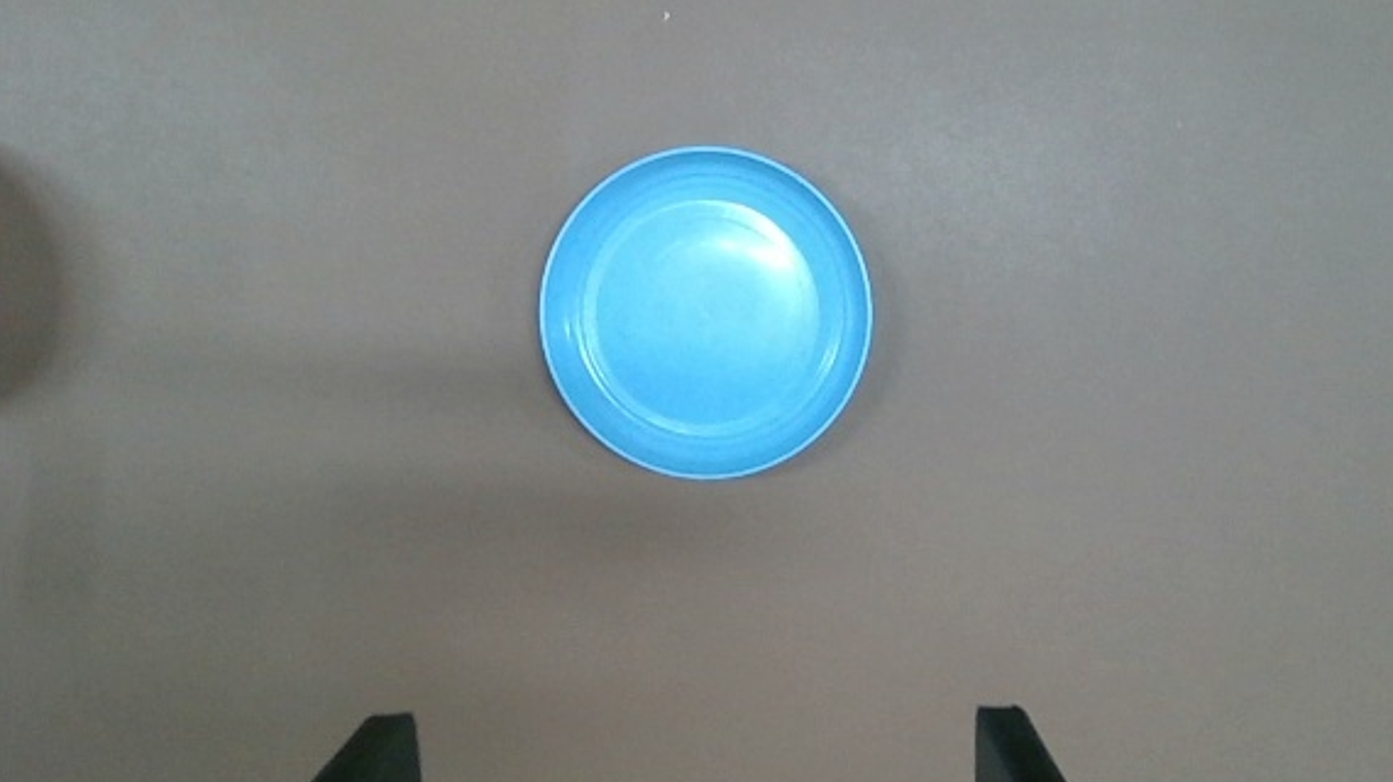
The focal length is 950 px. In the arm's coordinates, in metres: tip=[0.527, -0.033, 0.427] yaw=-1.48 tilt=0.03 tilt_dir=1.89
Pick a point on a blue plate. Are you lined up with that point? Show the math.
Blue plate: pixel (702, 306)
Spot straight below the gripper: (756, 396)
Error right in the image: about -0.032 m
Error up in the image: about 0.055 m
Image right, in the arm's axes = (cos(yaw), sin(yaw)) = (cos(-1.48), sin(-1.48)) = (0.091, -0.996)
Image up, in the arm's axes = (-sin(yaw), cos(yaw)) = (0.996, 0.091)
Move = error right * image right + error up * image up = -0.032 * (0.091, -0.996) + 0.055 * (0.996, 0.091) = (0.052, 0.037) m
Goal = tip + move = (0.527, -0.033) + (0.052, 0.037) = (0.579, 0.004) m
Distance to move = sqrt(0.052^2 + 0.037^2) = 0.064 m
Lined up (within 0.02 m)? 0.064 >= 0.02, so no
